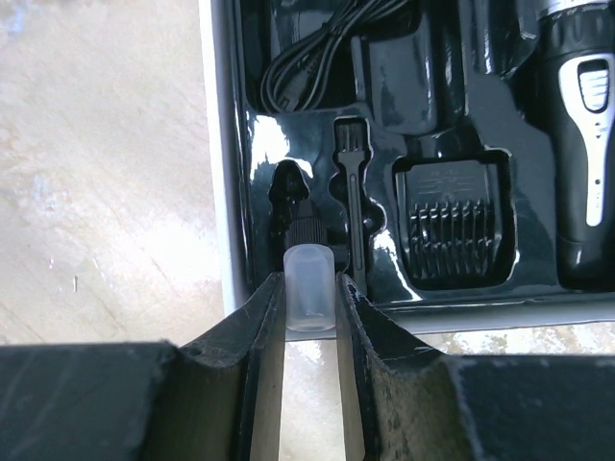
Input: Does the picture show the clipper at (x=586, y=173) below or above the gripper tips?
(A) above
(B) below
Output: A
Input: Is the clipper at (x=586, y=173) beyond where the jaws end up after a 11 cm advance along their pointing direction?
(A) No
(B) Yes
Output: A
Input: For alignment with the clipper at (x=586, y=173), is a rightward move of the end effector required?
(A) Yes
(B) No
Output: A
